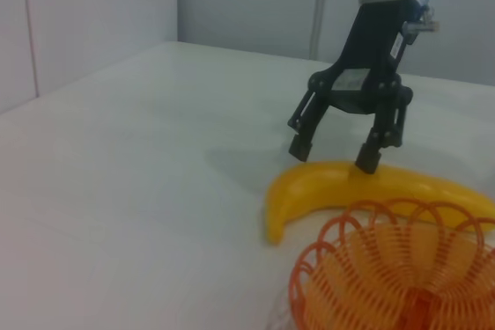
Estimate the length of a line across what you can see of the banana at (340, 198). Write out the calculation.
Physical size ≈ 16.1 cm
Edges: (264, 206), (467, 187)
Apparent size = √((467 − 264)² + (206 − 187)²) = 204 px
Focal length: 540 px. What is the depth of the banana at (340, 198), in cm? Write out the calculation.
Distance = focal length × physical size ÷ apparent size = 540 × 16.1 ÷ 204 = 42.6 cm
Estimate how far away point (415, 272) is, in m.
0.333
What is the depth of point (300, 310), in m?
0.263
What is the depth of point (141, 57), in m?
0.800
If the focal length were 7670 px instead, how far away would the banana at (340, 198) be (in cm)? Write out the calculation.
Distance = focal length × physical size ÷ apparent size = 7670 × 16.1 ÷ 204 = 605.3 cm
